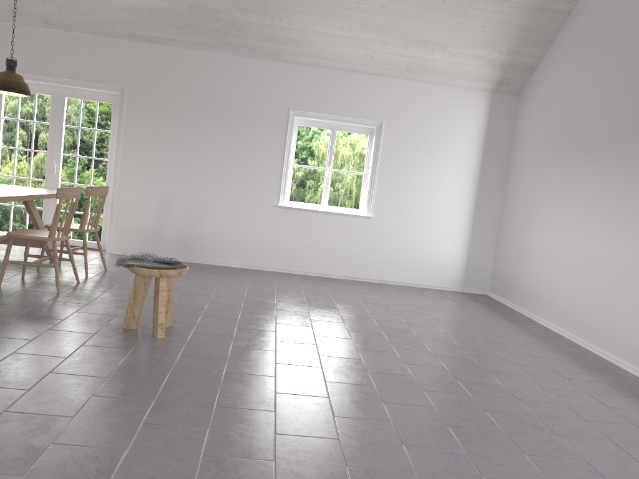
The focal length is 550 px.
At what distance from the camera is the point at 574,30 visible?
5.95 m

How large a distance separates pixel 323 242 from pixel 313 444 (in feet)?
15.6

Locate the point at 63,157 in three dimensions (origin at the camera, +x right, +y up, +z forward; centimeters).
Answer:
(-326, 104, 703)

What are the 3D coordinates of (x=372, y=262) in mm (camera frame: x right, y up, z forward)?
(701, -299, 7269)

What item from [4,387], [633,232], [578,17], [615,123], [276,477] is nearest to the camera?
[276,477]

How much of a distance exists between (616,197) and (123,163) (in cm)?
547

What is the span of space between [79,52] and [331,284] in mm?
4164

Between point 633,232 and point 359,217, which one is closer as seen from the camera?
point 633,232

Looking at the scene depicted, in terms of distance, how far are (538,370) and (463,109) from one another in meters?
4.01

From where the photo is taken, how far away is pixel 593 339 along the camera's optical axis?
16.3ft

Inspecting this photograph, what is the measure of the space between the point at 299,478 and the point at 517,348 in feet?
10.1

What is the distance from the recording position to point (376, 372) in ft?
12.0

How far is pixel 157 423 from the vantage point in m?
2.54

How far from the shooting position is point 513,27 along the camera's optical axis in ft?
20.6

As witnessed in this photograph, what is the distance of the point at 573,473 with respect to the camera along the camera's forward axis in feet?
8.38

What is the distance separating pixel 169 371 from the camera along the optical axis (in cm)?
321

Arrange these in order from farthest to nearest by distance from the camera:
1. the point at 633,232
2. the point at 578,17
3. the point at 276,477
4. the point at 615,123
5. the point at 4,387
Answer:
the point at 578,17, the point at 615,123, the point at 633,232, the point at 4,387, the point at 276,477

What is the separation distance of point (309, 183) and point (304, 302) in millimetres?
2231

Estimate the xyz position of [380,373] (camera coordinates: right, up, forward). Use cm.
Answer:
(40, -88, 363)

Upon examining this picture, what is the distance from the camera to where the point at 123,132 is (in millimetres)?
6849

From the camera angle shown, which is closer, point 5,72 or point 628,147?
point 628,147

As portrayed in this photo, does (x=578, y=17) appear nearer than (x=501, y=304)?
Yes

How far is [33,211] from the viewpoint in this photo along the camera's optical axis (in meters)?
5.77
